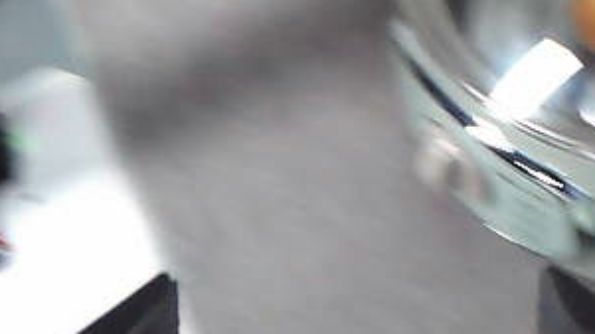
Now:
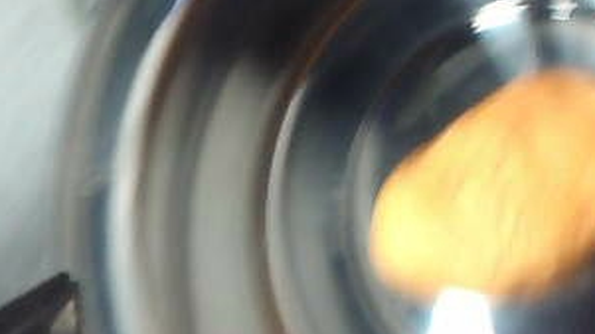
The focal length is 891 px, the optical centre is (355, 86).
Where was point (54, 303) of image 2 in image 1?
on the gripper
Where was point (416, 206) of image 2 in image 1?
out of view
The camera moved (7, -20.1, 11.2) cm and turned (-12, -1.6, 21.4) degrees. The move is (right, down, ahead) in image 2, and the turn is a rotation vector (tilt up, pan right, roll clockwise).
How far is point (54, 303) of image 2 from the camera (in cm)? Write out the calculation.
Same point in image 1: it moves with the camera, so can't triangulate
Depth by eye: about 11.4 cm
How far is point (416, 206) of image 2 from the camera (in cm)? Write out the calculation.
Same point in image 1: out of view, so can't triangulate
Depth by eye: about 25.0 cm
